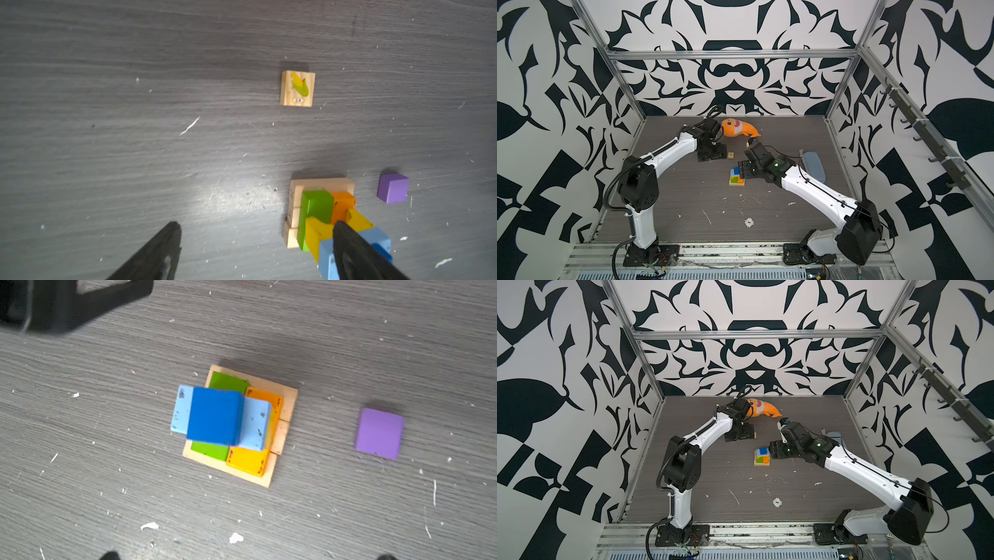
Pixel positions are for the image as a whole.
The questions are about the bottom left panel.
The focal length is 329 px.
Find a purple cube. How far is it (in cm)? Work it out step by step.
Location: (379, 434)
Edges: (357, 429), (401, 437)
Span in the image = √((401 - 357)² + (437 - 429)²) = 45 px
Real span ≈ 3.1 cm
Depth = focal length · real span / span in the image = 329 · 3.1 / 45 = 22.7 cm
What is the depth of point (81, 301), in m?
0.142
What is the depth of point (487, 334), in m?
0.249
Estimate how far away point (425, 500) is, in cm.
24.1
